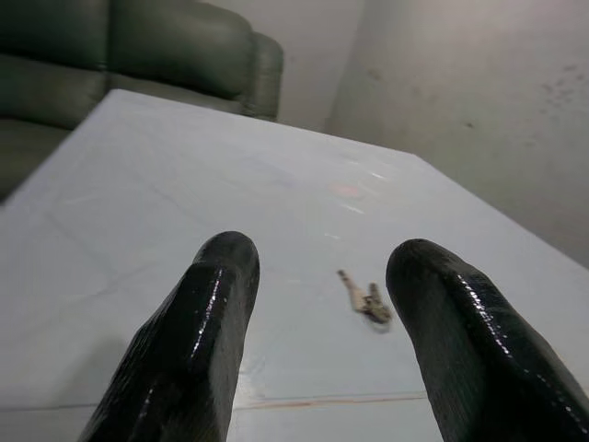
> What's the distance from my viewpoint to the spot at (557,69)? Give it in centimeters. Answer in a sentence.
The spot at (557,69) is at a depth of 92.4 cm.
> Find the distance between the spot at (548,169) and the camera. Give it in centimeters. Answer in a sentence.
From the lens, the spot at (548,169) is about 91.0 cm away.
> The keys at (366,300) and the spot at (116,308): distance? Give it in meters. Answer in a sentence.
The vector from the keys at (366,300) to the spot at (116,308) has a length of 0.194 m.
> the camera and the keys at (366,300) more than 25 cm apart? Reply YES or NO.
YES
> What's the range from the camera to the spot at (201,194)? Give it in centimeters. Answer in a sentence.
From the viewpoint of this photo, the spot at (201,194) is 42.7 cm away.
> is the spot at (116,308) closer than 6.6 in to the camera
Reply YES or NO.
NO
